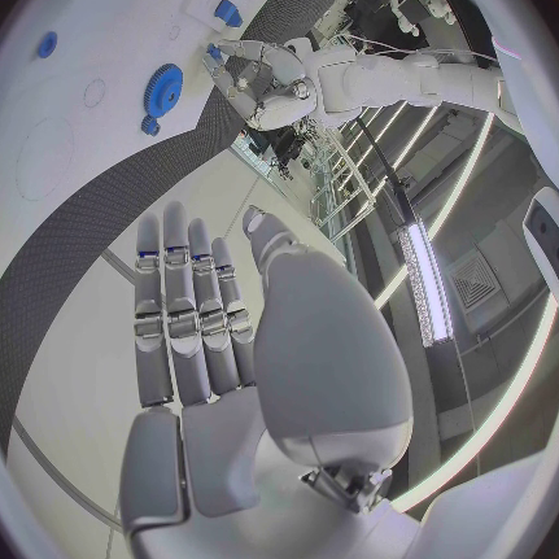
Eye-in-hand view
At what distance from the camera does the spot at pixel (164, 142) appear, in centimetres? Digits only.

22

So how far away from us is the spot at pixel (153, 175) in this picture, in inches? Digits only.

10

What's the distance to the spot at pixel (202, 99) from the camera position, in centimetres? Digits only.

24

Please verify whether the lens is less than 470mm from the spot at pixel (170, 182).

Yes

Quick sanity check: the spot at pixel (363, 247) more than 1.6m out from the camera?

Yes

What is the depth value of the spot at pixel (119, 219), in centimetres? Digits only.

21

